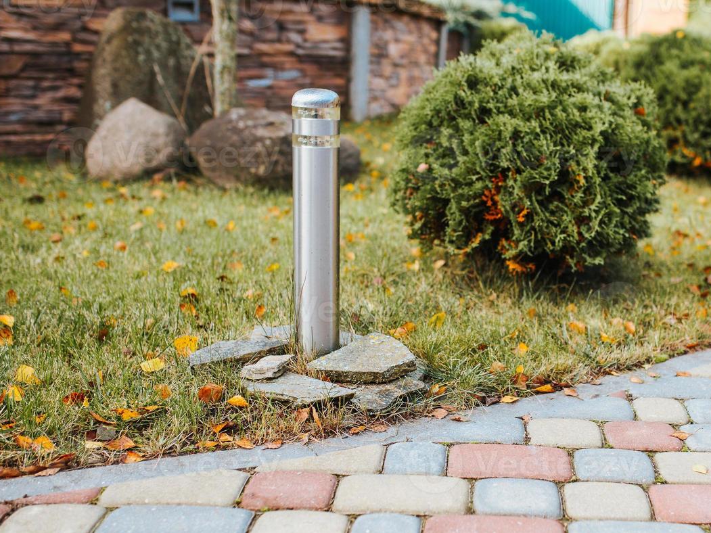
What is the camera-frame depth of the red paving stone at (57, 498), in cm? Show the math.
Edges: (13, 504), (98, 495)
Real span across the view ≈ 22.9 cm
Span in pixels = sqrt((98 - 13)^2 + (504 - 495)^2) = 85 px
Focal length ≈ 840 px
Depth = focal length * real span / span in pixels = 840 * 22.9 / 85 = 226.3 cm
